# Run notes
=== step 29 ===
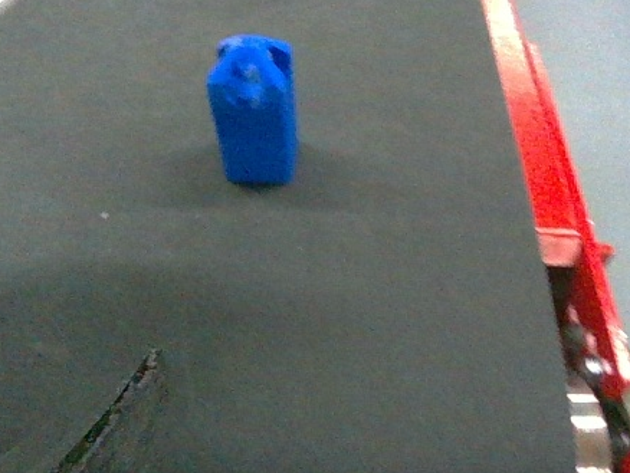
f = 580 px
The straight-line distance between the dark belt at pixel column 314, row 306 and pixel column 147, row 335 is 9.8 cm.
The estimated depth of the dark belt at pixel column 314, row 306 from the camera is 34.5 cm.
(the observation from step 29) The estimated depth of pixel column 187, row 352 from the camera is 33.0 cm.
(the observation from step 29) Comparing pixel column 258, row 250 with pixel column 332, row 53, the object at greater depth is pixel column 332, row 53.
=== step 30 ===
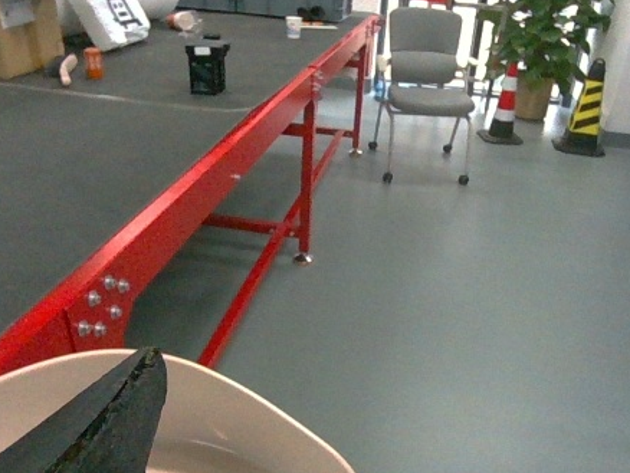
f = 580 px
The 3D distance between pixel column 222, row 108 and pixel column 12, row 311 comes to 89.3 cm.
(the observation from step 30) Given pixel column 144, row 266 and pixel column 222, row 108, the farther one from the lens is pixel column 222, row 108.
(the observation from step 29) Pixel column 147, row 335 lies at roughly 33.7 cm from the camera.
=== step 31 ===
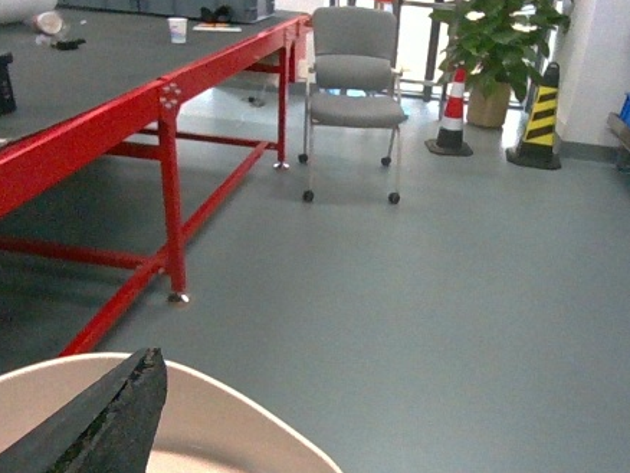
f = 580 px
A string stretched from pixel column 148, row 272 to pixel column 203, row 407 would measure 180.0 cm.
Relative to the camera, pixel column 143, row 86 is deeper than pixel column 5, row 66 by 33.1 cm.
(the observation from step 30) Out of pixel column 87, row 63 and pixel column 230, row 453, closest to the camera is pixel column 230, row 453.
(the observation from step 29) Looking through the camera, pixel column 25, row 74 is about 49.3 cm away.
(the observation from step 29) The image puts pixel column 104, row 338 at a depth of 33.7 cm.
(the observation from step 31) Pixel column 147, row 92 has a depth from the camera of 160.9 cm.
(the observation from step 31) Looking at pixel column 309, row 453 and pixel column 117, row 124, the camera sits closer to pixel column 309, row 453.
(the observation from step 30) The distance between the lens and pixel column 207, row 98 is 157.7 cm.
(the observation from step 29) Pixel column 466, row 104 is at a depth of 46.0 cm.
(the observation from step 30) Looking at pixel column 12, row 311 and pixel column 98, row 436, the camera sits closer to pixel column 98, row 436.
